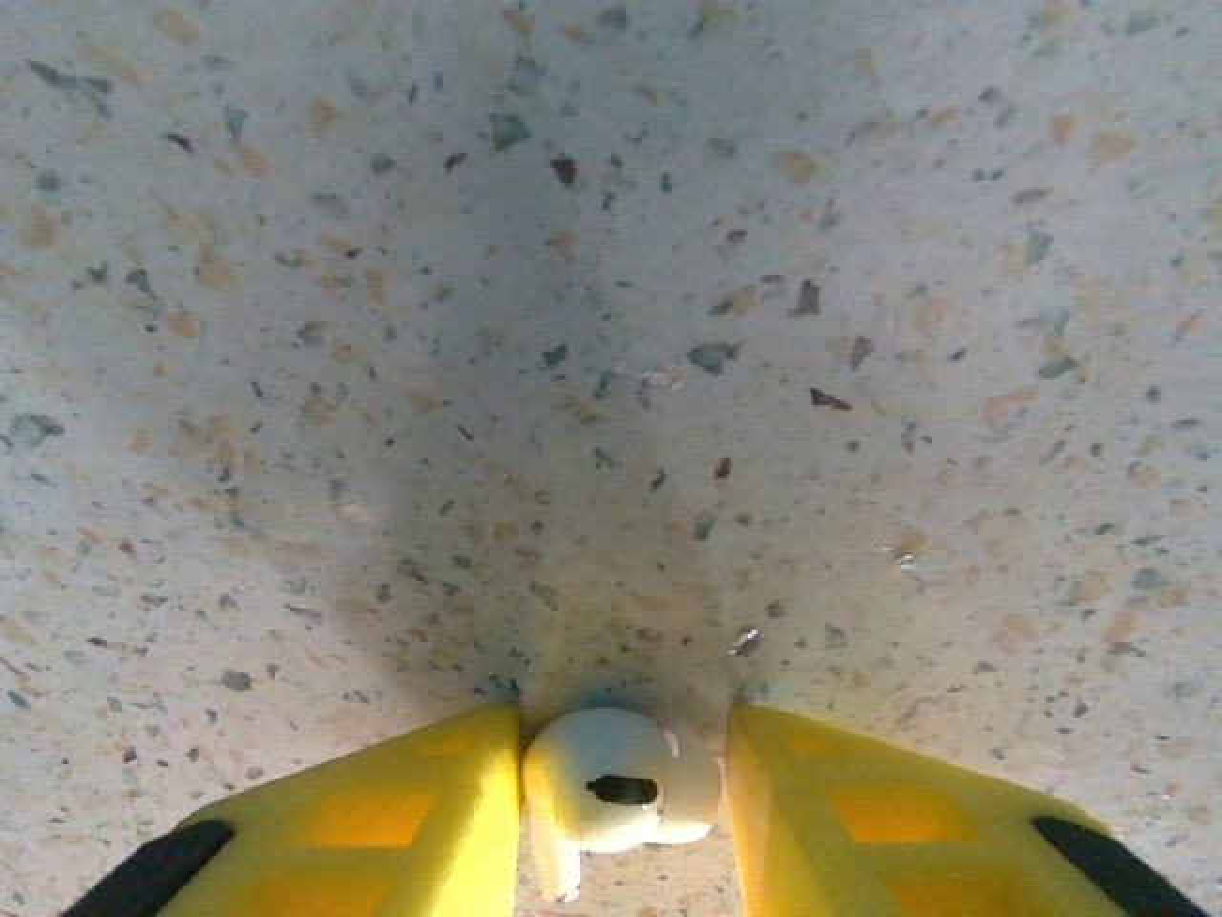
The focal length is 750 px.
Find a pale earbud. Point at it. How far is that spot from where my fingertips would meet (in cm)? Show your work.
Where the fingertips would meet: pixel (625, 744), depth ≈ 9.3 cm
Pale earbud: pixel (617, 782), depth ≈ 8.2 cm
Ahead = object depth - fingertip depth = 8.2 - 9.3 = -1.1 cm
Right of the fingertips ≈ -0.1 cm
Down from the fingertips ≈ 0.0 cm
Total distance = √(ahead² + right² + down²) = √((-1.1)² + (-0.1)² + 0.0²) = 1.1 cm
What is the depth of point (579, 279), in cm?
6.8
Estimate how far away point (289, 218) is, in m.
0.07
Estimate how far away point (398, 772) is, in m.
0.07
